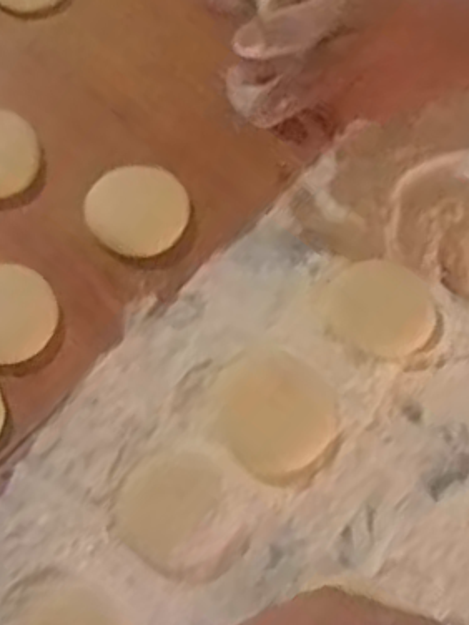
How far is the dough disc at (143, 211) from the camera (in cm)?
65.7
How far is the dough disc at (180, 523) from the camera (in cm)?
58.1
